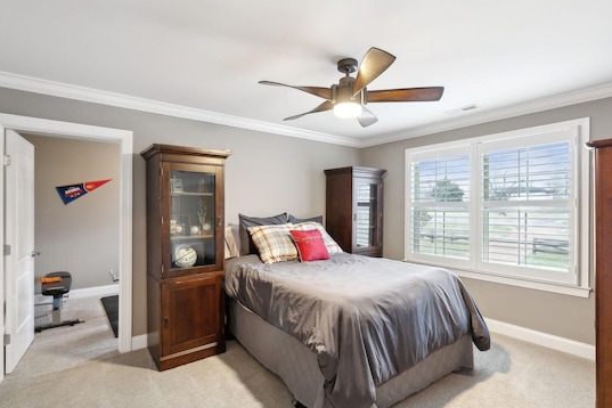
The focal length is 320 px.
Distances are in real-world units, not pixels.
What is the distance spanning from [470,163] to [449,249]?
104 centimetres

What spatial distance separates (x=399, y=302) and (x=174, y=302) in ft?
6.23

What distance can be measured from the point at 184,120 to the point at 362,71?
226 centimetres

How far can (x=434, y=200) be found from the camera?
404 centimetres

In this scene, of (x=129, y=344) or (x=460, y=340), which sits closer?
(x=460, y=340)

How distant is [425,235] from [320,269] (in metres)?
1.93

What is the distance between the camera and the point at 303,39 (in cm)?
205

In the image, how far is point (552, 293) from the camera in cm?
303

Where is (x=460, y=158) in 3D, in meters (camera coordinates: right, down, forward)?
(1.85, -0.53, 3.79)

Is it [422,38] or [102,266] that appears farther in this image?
[102,266]

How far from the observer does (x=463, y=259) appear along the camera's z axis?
12.2 ft

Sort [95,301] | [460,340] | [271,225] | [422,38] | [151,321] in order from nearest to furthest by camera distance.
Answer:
[422,38] → [460,340] → [151,321] → [271,225] → [95,301]

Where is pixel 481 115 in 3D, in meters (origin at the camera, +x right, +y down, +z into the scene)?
(1.95, -0.97, 3.53)

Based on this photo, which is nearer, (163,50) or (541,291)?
(163,50)

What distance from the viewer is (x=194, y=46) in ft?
7.15

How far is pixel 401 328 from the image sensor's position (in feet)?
6.70

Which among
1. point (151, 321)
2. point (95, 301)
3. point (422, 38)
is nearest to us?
point (422, 38)

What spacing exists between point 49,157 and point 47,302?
2.02 metres

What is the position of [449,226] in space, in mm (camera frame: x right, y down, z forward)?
(1763, 274, 3880)

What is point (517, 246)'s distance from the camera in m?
3.26

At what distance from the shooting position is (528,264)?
3.19m

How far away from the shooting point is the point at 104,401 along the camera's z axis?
226 centimetres

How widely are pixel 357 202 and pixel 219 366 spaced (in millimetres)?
2555
